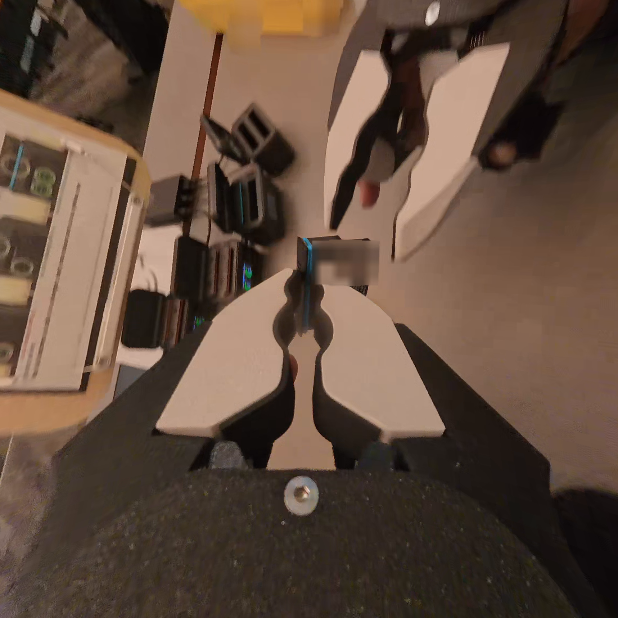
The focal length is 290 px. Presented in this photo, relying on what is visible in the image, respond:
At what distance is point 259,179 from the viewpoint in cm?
33.2

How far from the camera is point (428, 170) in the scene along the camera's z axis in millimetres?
132

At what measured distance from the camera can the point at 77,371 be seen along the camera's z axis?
32.0 centimetres

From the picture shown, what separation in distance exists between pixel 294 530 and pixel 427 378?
0.048 meters

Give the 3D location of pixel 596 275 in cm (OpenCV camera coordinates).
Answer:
(22.0, -2.7, 22.4)

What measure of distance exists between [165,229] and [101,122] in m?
2.529

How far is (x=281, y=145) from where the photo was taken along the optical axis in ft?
1.144

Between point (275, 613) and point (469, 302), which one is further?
point (469, 302)

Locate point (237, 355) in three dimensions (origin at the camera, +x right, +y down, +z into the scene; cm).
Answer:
(-2.0, 1.2, 8.2)

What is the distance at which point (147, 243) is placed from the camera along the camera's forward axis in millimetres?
495

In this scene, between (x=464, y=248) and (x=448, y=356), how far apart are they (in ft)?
0.329

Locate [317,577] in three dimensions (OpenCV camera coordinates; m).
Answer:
(0.001, 0.037, 0.043)

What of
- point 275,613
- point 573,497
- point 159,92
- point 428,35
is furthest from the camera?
point 159,92

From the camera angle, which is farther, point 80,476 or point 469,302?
point 469,302

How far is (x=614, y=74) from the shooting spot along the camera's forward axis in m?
0.232

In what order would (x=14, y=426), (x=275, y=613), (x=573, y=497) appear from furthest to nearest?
(x=14, y=426) → (x=573, y=497) → (x=275, y=613)

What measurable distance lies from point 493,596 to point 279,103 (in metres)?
0.502

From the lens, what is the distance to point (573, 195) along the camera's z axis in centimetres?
23.6

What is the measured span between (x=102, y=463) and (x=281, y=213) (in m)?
0.342

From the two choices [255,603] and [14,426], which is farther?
[14,426]

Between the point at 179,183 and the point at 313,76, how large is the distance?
0.821 ft

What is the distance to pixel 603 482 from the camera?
0.208 metres

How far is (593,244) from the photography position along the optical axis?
0.226m
